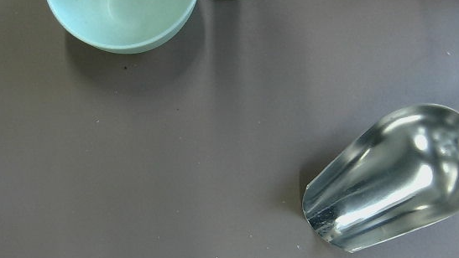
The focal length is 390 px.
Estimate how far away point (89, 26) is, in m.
0.352
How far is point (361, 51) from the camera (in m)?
0.359
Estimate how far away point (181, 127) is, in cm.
36.7
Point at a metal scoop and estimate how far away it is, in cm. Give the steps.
Pixel: (398, 180)
Opposite edges: (371, 126), (409, 231)
Apparent span = √((409 − 371)² + (231 − 126)²) = 112 px
Physical span ≈ 9.5 cm
Depth = focal length × physical span / apparent span = 390 × 9.5 / 112 = 33.1 cm
